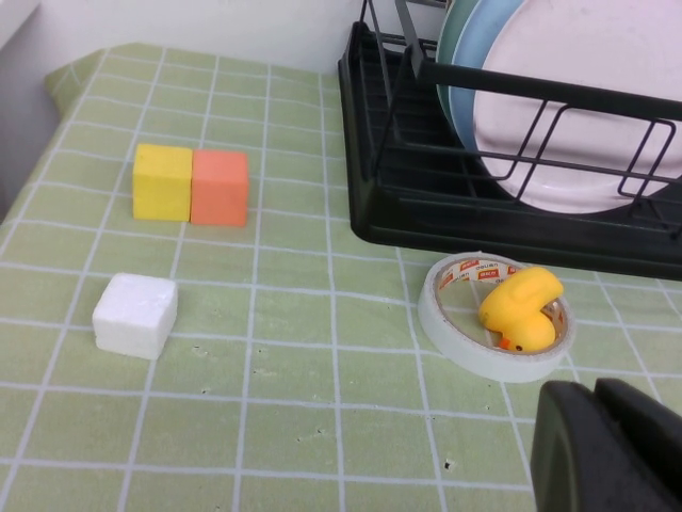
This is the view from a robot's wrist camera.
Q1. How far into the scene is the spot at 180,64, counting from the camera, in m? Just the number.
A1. 0.614

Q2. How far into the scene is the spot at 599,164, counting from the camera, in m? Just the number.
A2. 0.513

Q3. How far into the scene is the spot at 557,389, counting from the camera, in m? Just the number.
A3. 0.106

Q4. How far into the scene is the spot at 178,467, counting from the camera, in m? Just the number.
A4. 0.297

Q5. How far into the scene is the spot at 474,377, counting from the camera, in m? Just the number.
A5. 0.371

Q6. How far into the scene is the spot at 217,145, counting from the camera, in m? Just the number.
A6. 0.517

